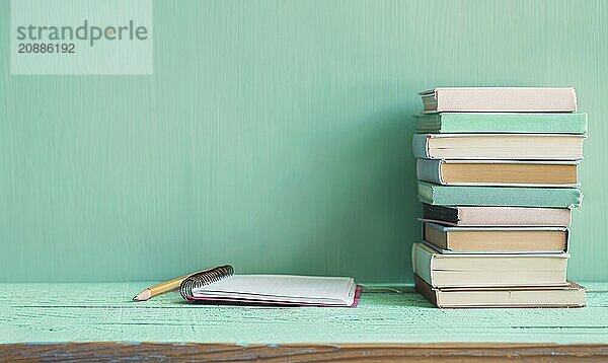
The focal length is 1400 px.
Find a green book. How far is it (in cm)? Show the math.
Position in the image: (503, 123)
Edge pixels: (418, 121), (586, 123)
Size in the image = √((586 − 418)² + (123 − 121)²) = 168 px
Real size ≈ 19.4 cm
Depth = focal length × real size ÷ size in the image = 1400 × 19.4 ÷ 168 = 161.7 cm
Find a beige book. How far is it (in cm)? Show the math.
Position in the image: (503, 295)
Edge pixels: (418, 291), (584, 297)
Size in the image = √((584 − 418)² + (297 − 291)²) = 166 px
Real size ≈ 19.2 cm
Depth = focal length × real size ÷ size in the image = 1400 × 19.2 ÷ 166 = 161.9 cm
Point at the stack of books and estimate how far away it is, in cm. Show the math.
Position in the image: (497, 197)
Edge pixels: (492, 306), (503, 87)
Size in the image = √((503 − 492)² + (306 − 87)²) = 219 px
Real size ≈ 25.3 cm
Depth = focal length × real size ÷ size in the image = 1400 × 25.3 ÷ 219 = 161.7 cm
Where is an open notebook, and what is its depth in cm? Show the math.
Position in the image: (274, 289)
Edge pixels: (180, 287), (359, 291)
Size in the image = √((359 − 180)² + (291 − 287)²) = 179 px
Real size ≈ 21.1 cm
Depth = focal length × real size ÷ size in the image = 1400 × 21.1 ÷ 179 = 165.0 cm
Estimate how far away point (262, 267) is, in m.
1.83
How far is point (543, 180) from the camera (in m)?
1.62
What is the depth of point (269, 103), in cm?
182.2
